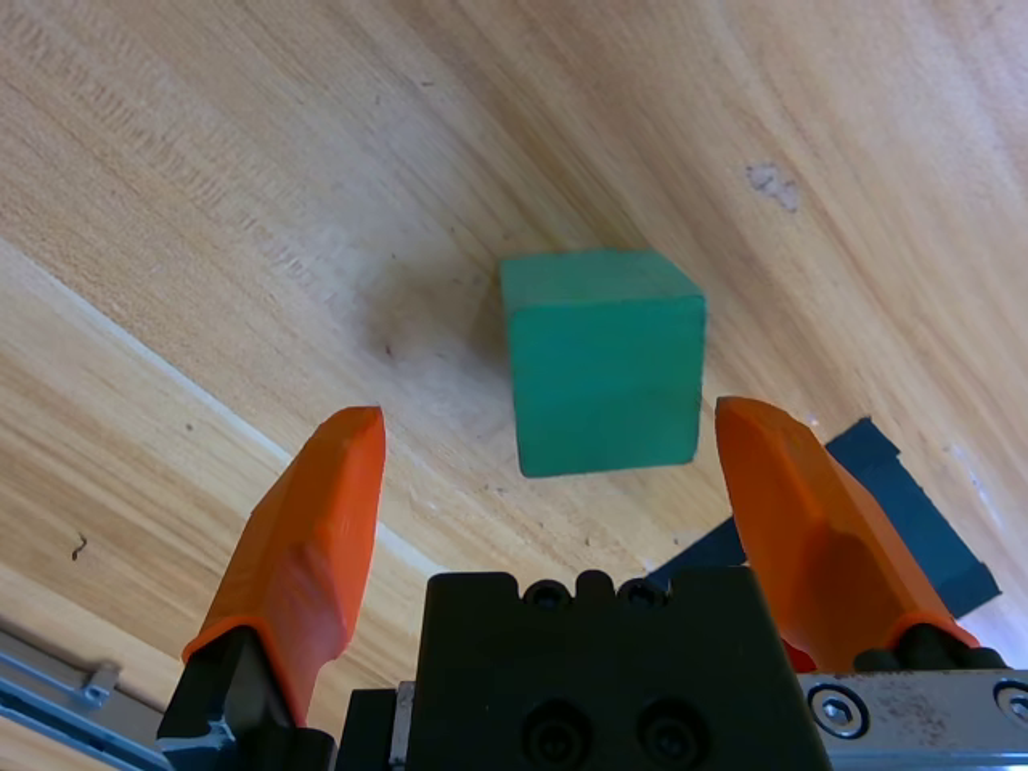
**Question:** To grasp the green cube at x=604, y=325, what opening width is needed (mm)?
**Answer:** About 40 millimeters.

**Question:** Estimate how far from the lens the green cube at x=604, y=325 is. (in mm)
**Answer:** About 128 millimeters.

